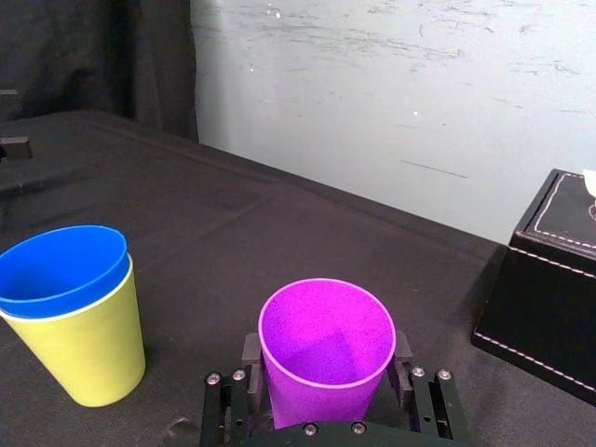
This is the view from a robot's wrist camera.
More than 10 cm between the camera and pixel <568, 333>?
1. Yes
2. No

1

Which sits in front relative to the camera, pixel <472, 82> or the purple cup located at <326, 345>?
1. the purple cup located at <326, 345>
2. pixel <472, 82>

1

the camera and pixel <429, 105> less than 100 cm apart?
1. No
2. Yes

2

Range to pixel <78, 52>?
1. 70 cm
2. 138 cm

1

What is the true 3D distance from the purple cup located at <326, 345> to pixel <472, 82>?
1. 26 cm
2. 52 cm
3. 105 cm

2

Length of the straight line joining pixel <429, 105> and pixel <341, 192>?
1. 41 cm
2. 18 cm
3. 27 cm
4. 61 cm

3

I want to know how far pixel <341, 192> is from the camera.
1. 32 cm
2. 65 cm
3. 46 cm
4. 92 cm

3

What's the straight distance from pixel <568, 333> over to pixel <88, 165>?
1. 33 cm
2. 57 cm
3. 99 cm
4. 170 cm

2

